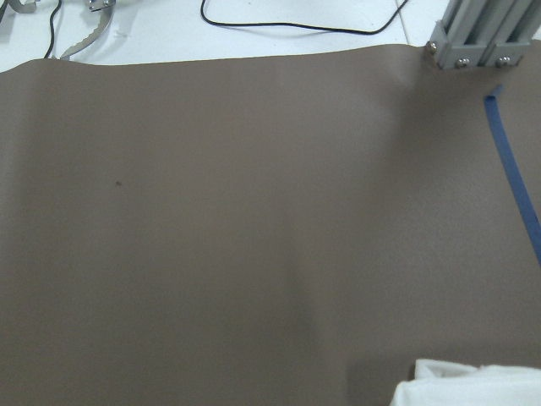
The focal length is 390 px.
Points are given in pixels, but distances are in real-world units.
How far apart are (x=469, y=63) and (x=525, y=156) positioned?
85 mm

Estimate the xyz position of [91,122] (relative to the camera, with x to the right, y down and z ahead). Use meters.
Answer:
(-0.139, -0.064, 0.304)

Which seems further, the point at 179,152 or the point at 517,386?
the point at 179,152

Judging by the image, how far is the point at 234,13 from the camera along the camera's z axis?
514 millimetres

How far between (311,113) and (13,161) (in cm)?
22.5

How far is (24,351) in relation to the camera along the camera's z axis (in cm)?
23.0

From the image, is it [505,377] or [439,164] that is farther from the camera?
[439,164]

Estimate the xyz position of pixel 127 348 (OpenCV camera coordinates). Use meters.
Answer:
(-0.084, 0.084, 0.229)

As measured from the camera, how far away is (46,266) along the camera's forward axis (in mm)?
253

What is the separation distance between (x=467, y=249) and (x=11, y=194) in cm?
31.2

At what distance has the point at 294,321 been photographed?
0.233 m

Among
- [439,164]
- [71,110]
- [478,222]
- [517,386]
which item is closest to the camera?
[517,386]

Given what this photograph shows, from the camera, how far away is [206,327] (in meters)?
0.233

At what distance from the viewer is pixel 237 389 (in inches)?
8.59

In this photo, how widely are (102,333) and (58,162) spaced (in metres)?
0.133

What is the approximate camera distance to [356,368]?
221 mm

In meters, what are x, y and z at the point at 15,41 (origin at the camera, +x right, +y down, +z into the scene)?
(-0.328, -0.211, 0.502)

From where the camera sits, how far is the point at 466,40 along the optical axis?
293mm

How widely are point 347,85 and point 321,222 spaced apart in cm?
12.2

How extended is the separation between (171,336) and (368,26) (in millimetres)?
443

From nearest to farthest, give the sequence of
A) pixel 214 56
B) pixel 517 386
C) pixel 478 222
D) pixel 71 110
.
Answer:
1. pixel 517 386
2. pixel 478 222
3. pixel 71 110
4. pixel 214 56

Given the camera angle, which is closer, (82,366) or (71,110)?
(82,366)

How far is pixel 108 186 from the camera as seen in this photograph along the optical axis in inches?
10.97
